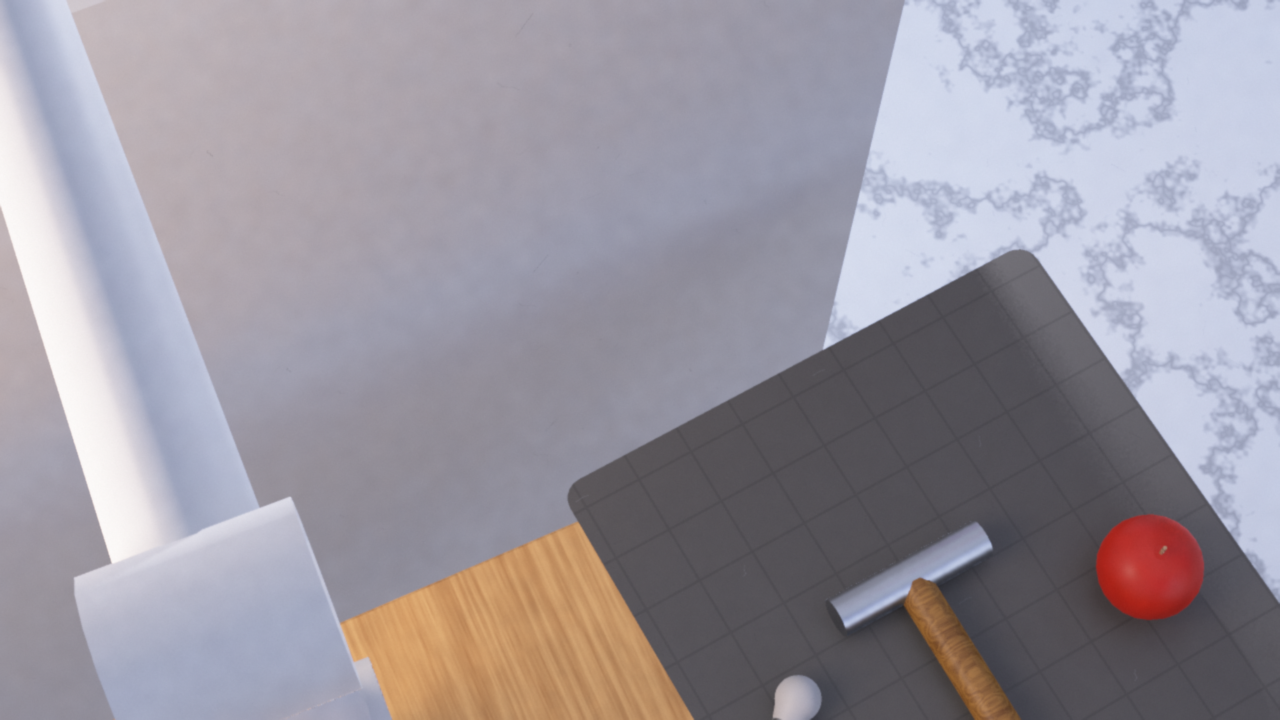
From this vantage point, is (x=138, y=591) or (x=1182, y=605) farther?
(x=1182, y=605)

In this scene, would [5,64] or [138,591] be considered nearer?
[138,591]

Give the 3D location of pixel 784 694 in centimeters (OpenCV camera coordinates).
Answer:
(9.0, 20.8, 134.2)

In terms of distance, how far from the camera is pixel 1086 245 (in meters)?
2.219

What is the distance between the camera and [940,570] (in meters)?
1.376

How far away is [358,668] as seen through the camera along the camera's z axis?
1.152 meters

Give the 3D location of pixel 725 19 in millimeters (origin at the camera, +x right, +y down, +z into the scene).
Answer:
(52, -207, 1309)

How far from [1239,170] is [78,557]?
4.185 ft

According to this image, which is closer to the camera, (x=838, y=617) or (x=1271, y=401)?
(x=838, y=617)

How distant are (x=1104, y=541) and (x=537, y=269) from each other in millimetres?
432

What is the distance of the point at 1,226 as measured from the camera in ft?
3.815

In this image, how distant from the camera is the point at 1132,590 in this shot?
1346 millimetres

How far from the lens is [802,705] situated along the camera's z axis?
52.68 inches

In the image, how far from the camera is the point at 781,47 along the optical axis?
137.4 cm

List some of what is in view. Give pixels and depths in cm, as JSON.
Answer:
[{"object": "hammer", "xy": [931, 613], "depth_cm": 136.4}]

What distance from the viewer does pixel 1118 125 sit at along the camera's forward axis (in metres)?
2.273

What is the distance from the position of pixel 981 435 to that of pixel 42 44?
829mm

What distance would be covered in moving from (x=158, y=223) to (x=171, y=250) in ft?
0.119
